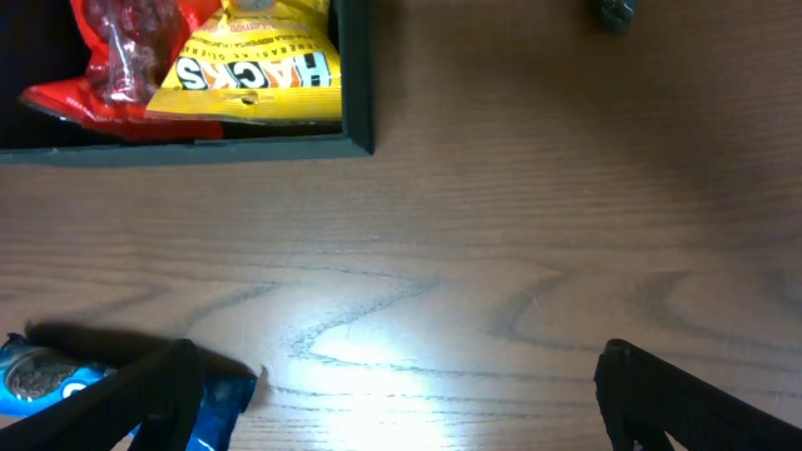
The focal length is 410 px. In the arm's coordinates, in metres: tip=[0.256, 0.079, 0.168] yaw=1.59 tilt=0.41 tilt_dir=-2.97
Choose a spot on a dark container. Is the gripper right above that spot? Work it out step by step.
Dark container: pixel (43, 50)
Where the gripper would land: (416, 270)
Offset right in the picture ≈ -0.224 m
Offset up in the picture ≈ 0.135 m
Picture right, in the arm's axes = (cos(yaw), sin(yaw)) = (cos(1.59), sin(1.59)) = (-0.019, 1.000)
Picture up, in the arm's axes = (-sin(yaw), cos(yaw)) = (-1.000, -0.019)
Move = offset right × picture right + offset up × picture up = -0.224 × (-0.019, 1.000) + 0.135 × (-1.000, -0.019) = (-0.131, -0.227) m
Goal = tip + move = (0.256, 0.079) + (-0.131, -0.227) = (0.125, -0.148) m
Distance to move = √((-0.131)² + (-0.227)²) = 0.262 m
Lined up (within 0.02 m)? 0.262 ≥ 0.02, so no
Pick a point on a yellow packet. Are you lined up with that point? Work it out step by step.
Yellow packet: pixel (255, 73)
Where the gripper would land: (416, 270)
Offset right in the picture ≈ -0.088 m
Offset up in the picture ≈ 0.115 m
Picture right, in the arm's axes = (cos(yaw), sin(yaw)) = (cos(1.59), sin(1.59)) = (-0.019, 1.000)
Picture up, in the arm's axes = (-sin(yaw), cos(yaw)) = (-1.000, -0.019)
Move = offset right × picture right + offset up × picture up = -0.088 × (-0.019, 1.000) + 0.115 × (-1.000, -0.019) = (-0.113, -0.090) m
Goal = tip + move = (0.256, 0.079) + (-0.113, -0.090) = (0.143, -0.011) m
Distance to move = √((-0.113)² + (-0.090)²) = 0.144 m
Lined up (within 0.02 m)? 0.144 ≥ 0.02, so no
